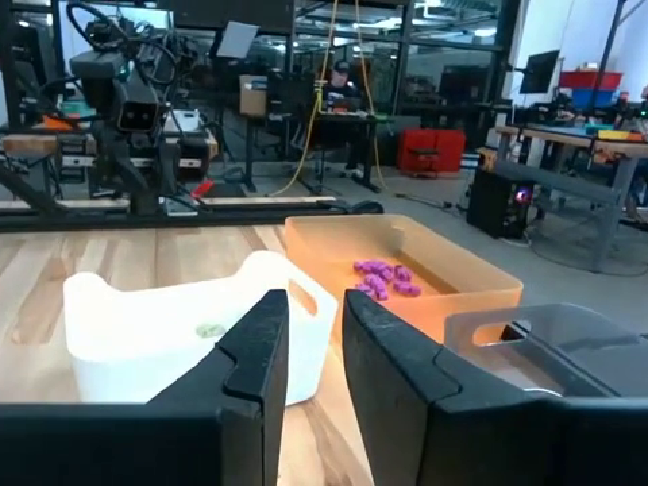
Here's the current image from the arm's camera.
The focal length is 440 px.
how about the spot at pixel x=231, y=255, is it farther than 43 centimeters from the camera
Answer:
yes
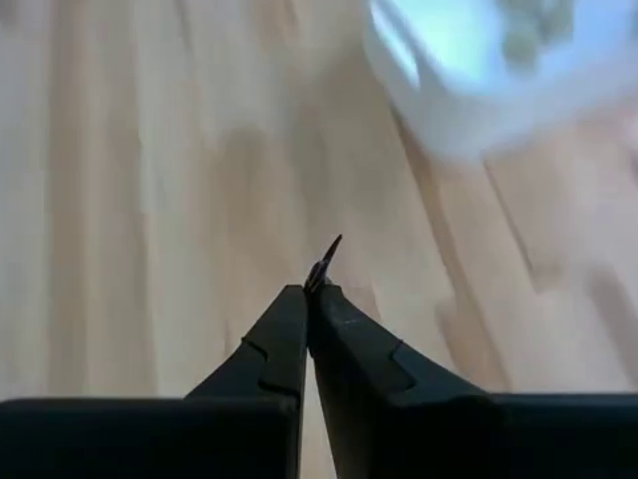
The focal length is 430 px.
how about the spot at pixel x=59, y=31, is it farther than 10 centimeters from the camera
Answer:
yes
